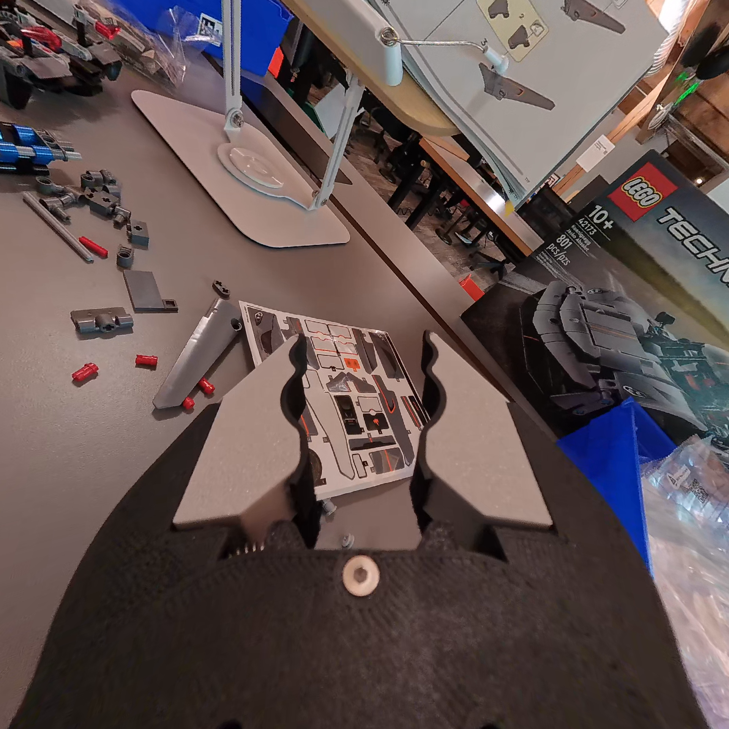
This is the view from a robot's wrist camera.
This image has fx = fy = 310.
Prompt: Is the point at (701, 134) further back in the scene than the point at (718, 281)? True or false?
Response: True.

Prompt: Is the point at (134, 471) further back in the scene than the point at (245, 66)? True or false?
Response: False.

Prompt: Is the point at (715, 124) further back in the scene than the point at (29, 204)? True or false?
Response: True.

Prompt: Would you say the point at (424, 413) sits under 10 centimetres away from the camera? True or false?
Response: False.

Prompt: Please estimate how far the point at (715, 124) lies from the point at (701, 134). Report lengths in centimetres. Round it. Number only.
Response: 20

